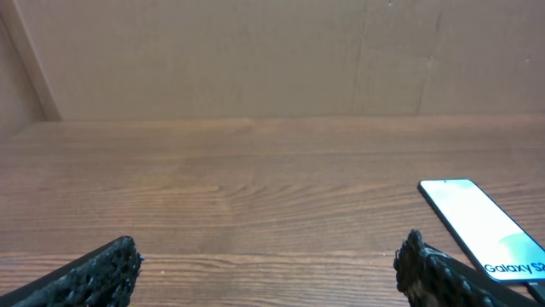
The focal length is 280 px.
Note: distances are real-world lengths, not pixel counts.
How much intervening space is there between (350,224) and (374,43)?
38.8cm

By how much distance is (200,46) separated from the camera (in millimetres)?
554

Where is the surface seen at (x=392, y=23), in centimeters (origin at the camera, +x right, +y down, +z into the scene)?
(23.0, -25.0, 52.7)

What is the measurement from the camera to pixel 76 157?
1.624 feet

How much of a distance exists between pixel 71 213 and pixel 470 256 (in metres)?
0.479

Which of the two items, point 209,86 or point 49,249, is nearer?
point 49,249

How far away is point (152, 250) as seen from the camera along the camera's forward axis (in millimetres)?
307

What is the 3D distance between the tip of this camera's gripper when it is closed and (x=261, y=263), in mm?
209

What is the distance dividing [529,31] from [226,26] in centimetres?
58.6

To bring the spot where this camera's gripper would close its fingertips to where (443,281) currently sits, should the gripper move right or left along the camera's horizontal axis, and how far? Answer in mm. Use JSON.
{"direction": "right", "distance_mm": 48}

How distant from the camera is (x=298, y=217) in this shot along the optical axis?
0.344 metres

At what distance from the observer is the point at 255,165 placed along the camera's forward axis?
451 millimetres

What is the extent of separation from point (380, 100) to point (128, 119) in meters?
0.570

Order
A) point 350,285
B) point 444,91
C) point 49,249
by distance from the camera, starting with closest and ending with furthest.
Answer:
point 350,285 < point 49,249 < point 444,91

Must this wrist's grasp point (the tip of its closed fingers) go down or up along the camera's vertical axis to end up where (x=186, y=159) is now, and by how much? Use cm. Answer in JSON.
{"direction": "up", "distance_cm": 2.5}

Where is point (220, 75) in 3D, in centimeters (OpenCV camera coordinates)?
(-11.0, -16.5, 58.3)

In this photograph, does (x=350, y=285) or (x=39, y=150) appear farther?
(x=39, y=150)

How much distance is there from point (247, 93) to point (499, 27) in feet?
1.670

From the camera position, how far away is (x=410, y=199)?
0.366m

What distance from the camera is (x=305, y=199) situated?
0.372 meters

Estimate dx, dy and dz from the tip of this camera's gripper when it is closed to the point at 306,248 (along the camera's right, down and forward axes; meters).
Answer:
(0.038, 0.070, 0.207)

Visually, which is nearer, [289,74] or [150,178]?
[150,178]

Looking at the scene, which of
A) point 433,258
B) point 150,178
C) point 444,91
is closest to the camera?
point 433,258

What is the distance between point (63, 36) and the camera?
549 mm

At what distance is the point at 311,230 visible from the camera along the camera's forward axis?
325mm

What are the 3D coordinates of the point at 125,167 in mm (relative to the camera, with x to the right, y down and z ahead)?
(-247, 23, 460)

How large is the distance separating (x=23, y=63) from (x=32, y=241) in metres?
0.458
